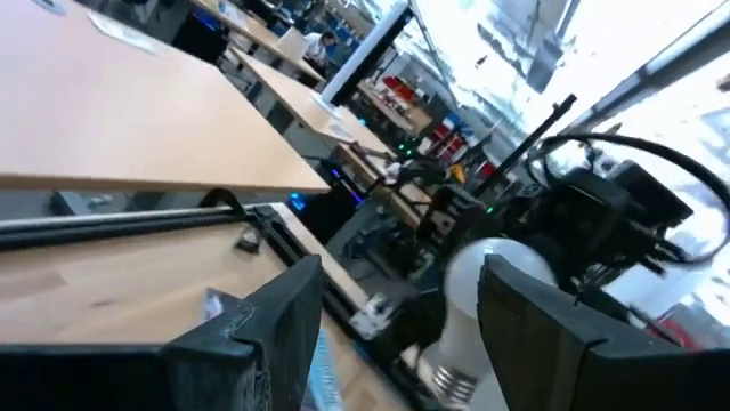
Q: Can you tell how far point (143, 373) is from the camera (millimetres)? No need to be exact.
A: about 34 mm
Q: how far away is point (149, 85) from point (387, 187)
I need it in millimetres. No need to be exact.
A: about 1556 mm
Q: Which of point (218, 246) and point (193, 304) is the camera farther from?
A: point (218, 246)
Q: How long would a straight line from point (193, 304) to point (143, 373) be (millimetres)? No need to be exact.
A: about 516 mm
Q: What's the extra depth of point (159, 35) beyond point (57, 244) (millimetres)? No need to be exact.
A: about 2064 mm
Q: How far away does point (387, 187) sit from the point where this was shot (millimetres)? No need to be exact.
A: about 2333 mm
Q: How far are point (218, 246) and point (57, 244) from each other (millimetres)? No need to be exact.
A: about 231 mm
